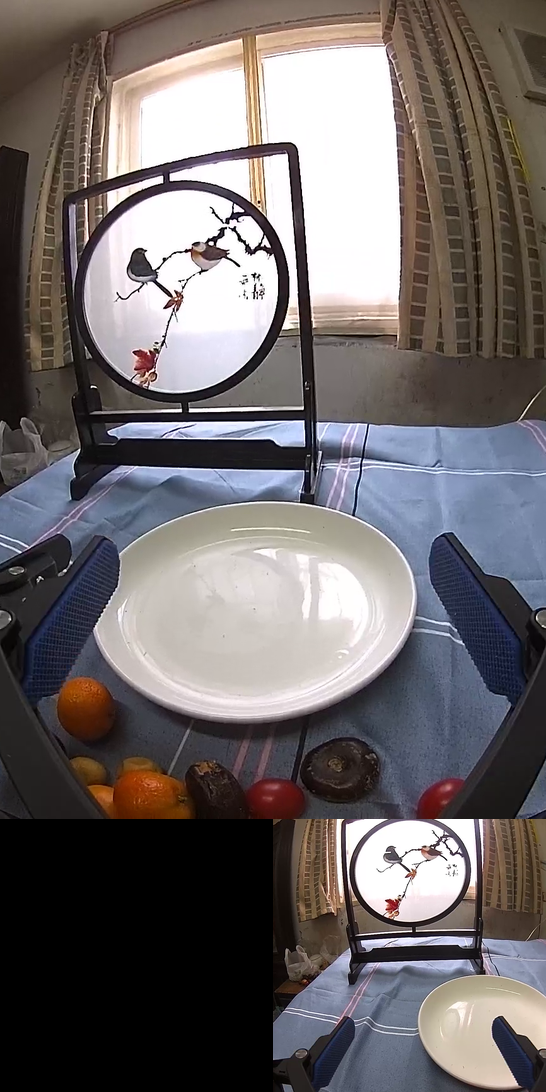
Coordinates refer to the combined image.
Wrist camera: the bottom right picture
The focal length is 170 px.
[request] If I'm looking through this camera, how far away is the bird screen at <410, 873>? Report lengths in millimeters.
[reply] 382 millimeters
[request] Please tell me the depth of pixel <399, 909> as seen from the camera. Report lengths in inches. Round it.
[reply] 16 inches
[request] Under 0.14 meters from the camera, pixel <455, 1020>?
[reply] no
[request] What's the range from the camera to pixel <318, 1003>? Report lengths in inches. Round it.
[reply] 13 inches
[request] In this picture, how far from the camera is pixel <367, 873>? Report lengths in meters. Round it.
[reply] 0.38 meters
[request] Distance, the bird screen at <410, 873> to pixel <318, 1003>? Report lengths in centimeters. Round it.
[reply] 37 centimeters
